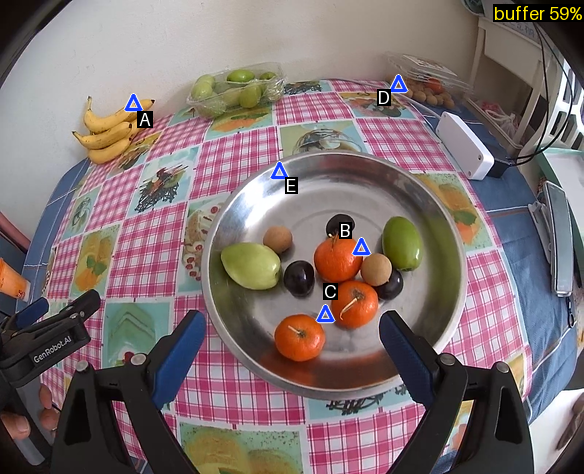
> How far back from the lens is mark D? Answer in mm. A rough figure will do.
346 mm
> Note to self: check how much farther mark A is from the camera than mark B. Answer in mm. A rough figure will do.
127 mm
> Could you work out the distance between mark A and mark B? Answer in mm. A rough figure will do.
568 mm
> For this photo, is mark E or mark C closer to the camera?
mark C
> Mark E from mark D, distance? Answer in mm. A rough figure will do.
392 mm
